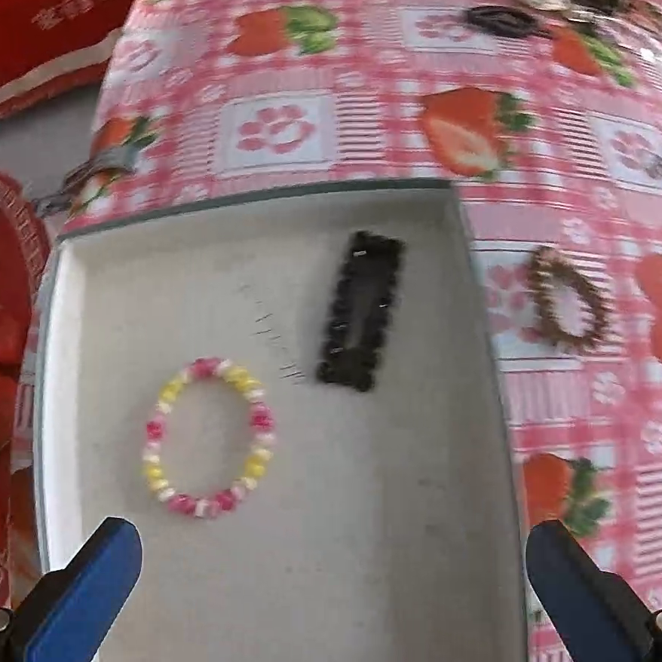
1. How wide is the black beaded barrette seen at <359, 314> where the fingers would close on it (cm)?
2.9 cm
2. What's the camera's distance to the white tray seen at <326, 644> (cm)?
19.2 cm
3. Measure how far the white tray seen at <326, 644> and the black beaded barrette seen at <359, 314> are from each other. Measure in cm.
15.7 cm
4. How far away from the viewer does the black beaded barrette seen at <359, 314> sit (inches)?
8.7 in
